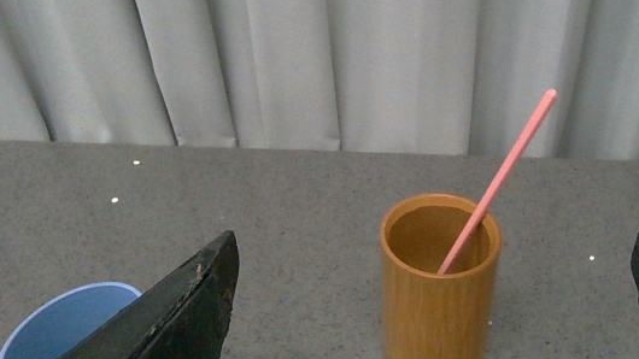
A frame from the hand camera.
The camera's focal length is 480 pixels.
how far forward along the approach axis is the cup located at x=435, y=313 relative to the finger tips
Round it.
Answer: Still 13 centimetres.
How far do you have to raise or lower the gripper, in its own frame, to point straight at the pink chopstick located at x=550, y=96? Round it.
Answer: Shift 6 centimetres down.
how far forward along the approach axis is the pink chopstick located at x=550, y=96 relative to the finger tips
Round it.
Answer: Still 20 centimetres.
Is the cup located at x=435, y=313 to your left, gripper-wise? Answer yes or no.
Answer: no
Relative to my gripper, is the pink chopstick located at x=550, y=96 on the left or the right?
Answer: The answer is right.
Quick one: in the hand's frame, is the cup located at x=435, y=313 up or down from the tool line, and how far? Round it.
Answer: Shift 18 centimetres down.
